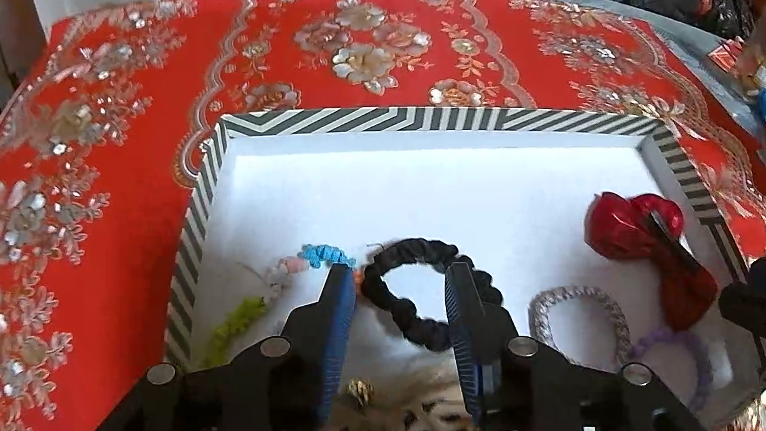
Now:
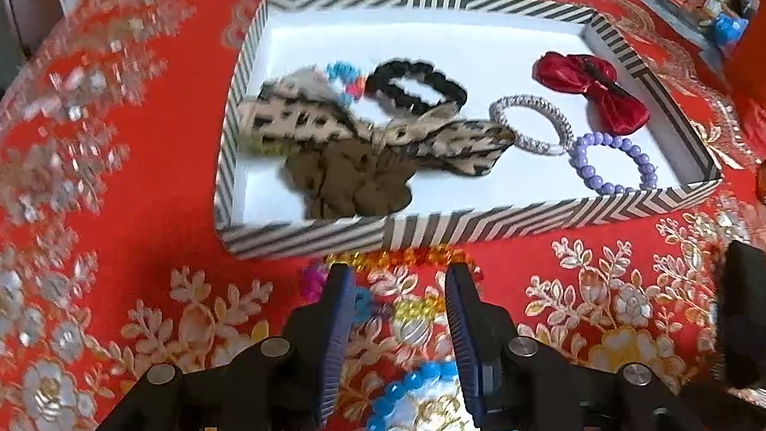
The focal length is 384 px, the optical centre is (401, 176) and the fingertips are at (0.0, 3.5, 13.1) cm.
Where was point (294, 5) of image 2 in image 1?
[263, 128]
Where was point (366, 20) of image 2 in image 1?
[365, 147]
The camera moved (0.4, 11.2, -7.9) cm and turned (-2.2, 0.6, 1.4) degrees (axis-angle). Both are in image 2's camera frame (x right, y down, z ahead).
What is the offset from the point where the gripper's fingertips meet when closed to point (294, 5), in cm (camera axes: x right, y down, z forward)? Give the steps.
Same point in image 1: (263, 128)
Lens distortion: too large to triangulate
Estimated depth: about 30.0 cm
Right of the camera: about -9.3 cm
Down from the camera: about -14.8 cm
Offset = (right, down, depth) - fingertips = (-9.3, -14.8, 30.0) - (0.0, 3.5, 13.1) = (-9.3, -18.3, 16.9) cm
Between the fingers? no
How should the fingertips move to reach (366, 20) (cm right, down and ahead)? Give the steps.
Same point in image 1: (365, 147)
Lens distortion: too large to triangulate
Estimated depth: about 32.3 cm
Right of the camera: about -3.2 cm
Down from the camera: about -14.0 cm
Offset = (right, down, depth) - fingertips = (-3.2, -14.0, 32.3) - (0.0, 3.5, 13.1) = (-3.2, -17.5, 19.2) cm
Between the fingers? no
